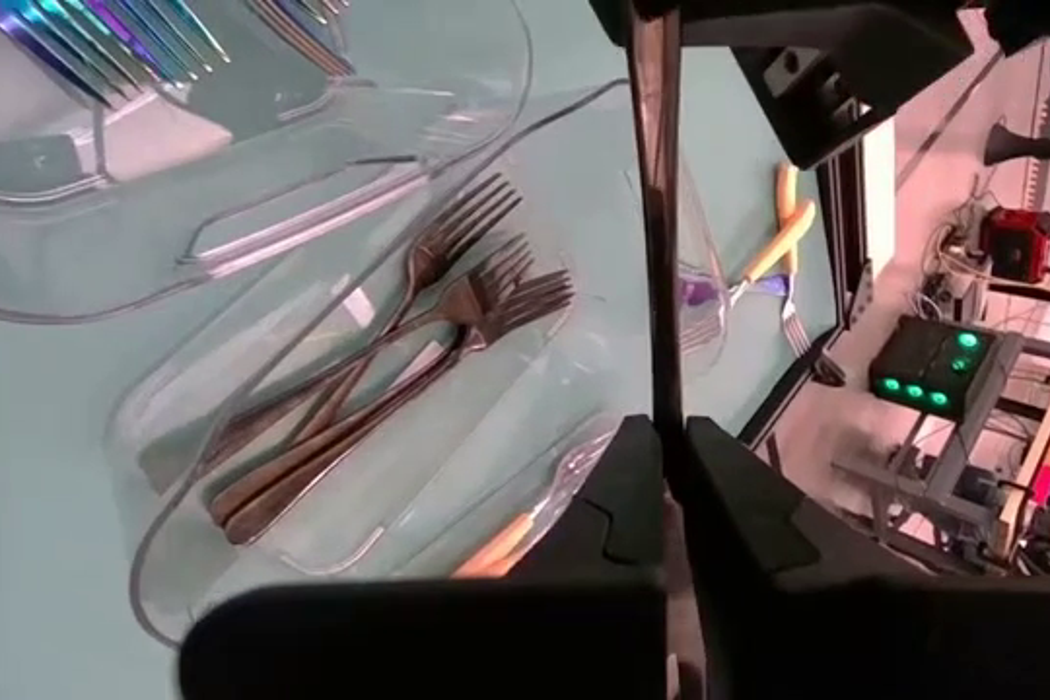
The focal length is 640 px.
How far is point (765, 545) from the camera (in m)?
0.064
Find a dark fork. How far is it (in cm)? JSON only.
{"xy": [537, 300], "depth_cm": 38.2}
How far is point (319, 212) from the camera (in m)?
0.280
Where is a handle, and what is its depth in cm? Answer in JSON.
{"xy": [792, 232], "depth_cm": 55.8}
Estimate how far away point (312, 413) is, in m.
0.298
